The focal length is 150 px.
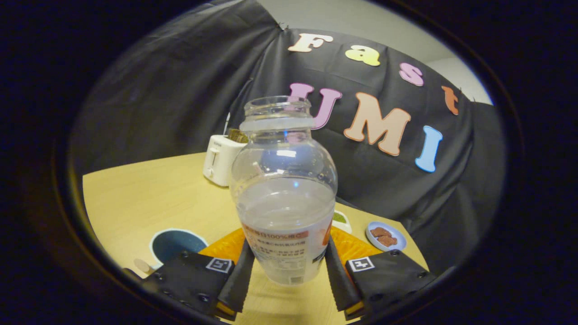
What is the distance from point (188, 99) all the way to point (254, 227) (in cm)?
89.9

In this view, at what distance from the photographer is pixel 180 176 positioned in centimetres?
40.8

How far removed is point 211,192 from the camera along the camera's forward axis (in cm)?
39.0

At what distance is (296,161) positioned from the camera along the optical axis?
0.245 ft

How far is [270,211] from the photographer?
0.071 metres

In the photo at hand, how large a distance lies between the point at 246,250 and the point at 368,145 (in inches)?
30.70

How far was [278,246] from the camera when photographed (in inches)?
2.92

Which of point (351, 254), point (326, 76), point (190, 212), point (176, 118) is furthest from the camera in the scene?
point (326, 76)

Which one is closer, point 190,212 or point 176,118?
point 190,212

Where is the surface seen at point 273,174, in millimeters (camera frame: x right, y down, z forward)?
(-9, 3, 73)

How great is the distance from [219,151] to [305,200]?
0.414 meters

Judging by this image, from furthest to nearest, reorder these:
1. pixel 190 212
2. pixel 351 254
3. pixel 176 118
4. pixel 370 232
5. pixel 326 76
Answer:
pixel 326 76 > pixel 176 118 > pixel 370 232 > pixel 190 212 > pixel 351 254

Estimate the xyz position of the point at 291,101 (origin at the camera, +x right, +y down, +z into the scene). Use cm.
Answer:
(0.0, -4.1, 7.2)

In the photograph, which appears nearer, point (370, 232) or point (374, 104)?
point (370, 232)

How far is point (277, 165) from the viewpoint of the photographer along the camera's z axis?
0.073 metres

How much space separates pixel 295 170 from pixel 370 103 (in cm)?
84.7

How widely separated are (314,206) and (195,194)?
40.3 cm

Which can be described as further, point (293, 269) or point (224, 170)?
point (224, 170)

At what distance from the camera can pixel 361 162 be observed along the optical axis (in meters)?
0.725

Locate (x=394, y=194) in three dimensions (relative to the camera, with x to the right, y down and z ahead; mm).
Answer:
(563, 166, 661)

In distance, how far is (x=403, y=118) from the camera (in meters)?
0.613

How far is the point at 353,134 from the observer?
725 millimetres

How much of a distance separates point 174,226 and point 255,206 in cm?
28.9
